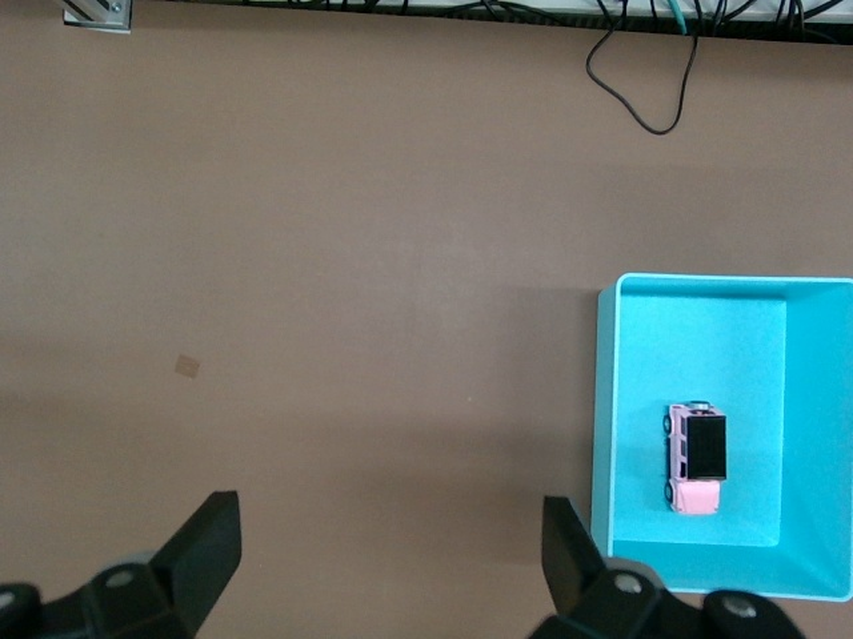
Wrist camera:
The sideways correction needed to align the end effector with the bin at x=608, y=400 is 20 centimeters right.
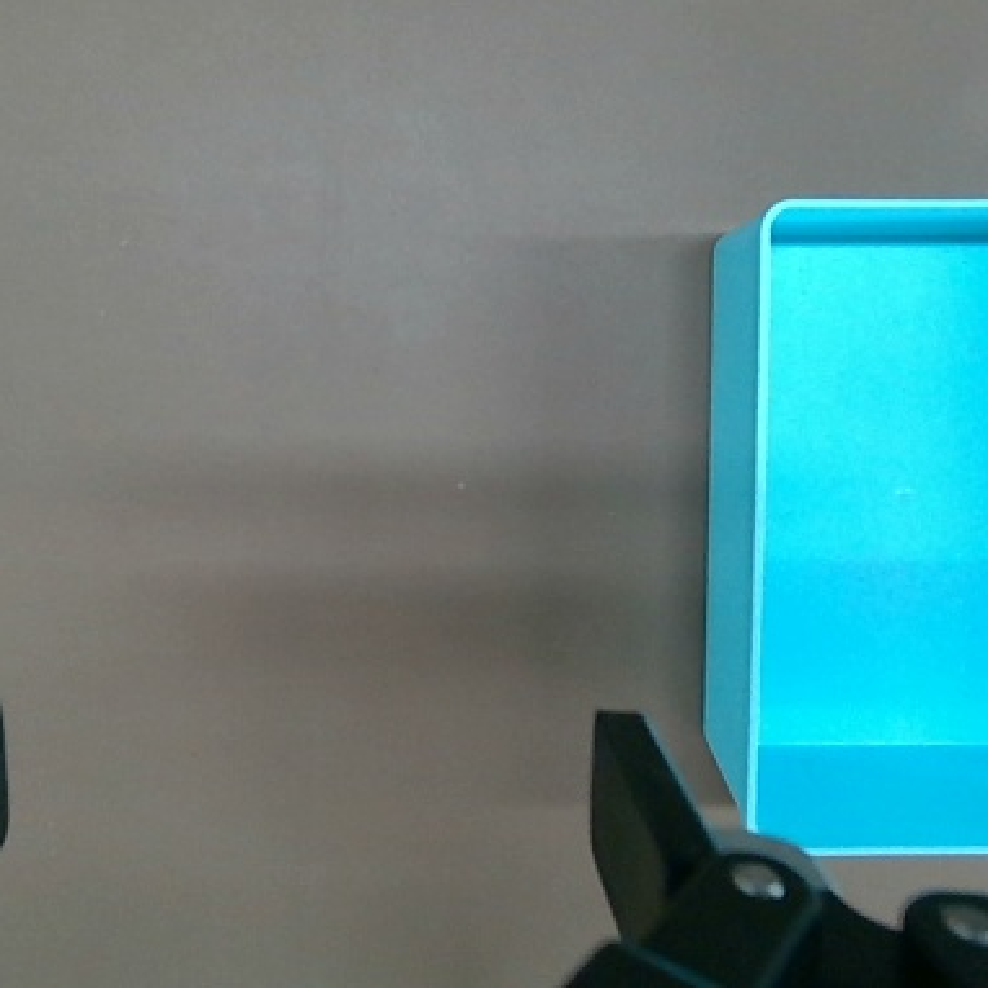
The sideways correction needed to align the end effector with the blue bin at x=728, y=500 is 20 centimeters right.
